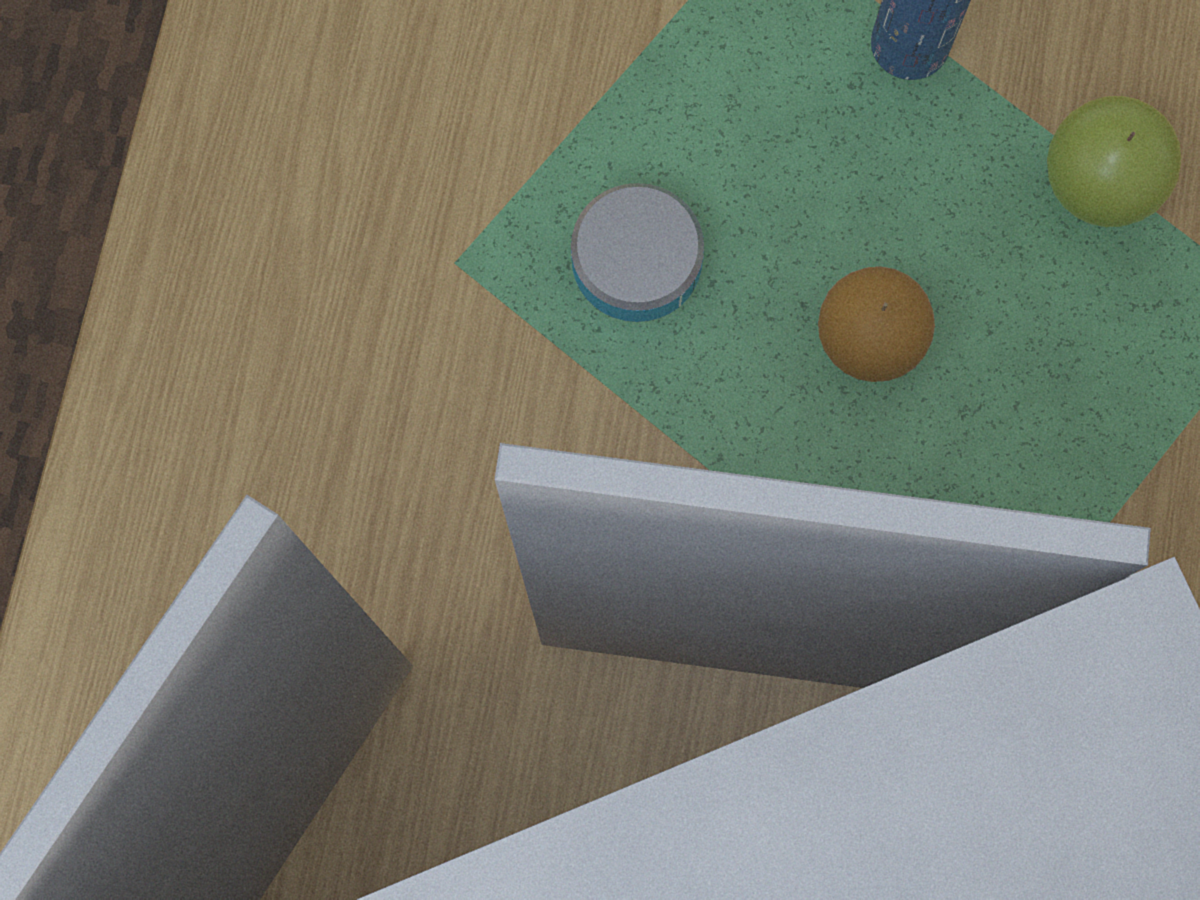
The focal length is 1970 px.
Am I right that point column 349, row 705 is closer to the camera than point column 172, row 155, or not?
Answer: Yes.
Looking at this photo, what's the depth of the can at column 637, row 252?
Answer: 1.25 meters.
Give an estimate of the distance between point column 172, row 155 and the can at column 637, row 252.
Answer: 0.32 meters.
